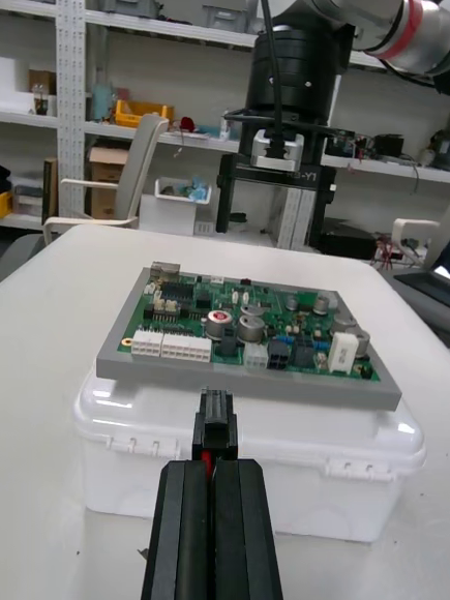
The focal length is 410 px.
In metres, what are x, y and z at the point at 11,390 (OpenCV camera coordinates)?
(-0.220, 0.094, 0.418)

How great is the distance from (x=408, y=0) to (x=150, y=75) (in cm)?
281.1

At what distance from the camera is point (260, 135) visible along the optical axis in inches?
13.14

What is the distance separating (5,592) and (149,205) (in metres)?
2.69

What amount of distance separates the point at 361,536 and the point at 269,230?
2891 millimetres

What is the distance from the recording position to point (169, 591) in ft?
0.25

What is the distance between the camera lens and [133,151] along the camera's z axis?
1403mm

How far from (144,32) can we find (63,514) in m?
2.80

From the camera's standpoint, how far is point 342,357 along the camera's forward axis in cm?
26.5

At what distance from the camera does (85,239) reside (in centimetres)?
88.5

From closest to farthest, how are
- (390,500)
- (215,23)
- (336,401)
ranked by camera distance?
(336,401) < (390,500) < (215,23)

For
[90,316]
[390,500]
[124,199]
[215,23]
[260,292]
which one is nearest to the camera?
[390,500]

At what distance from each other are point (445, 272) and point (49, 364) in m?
1.76

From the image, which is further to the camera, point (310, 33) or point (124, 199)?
point (124, 199)

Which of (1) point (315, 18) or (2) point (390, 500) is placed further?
(1) point (315, 18)

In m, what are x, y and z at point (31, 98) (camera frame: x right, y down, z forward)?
(-1.218, -1.271, 2.491)

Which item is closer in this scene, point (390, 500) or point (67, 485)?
point (390, 500)

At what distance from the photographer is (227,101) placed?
2.84 meters

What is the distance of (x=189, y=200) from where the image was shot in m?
2.68

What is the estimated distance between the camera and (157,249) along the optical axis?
0.89 m

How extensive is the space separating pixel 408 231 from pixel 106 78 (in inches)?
89.56

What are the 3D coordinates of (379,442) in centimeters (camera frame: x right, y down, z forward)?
(10.3, 9.5, 27.2)

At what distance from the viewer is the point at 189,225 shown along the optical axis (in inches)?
111.76
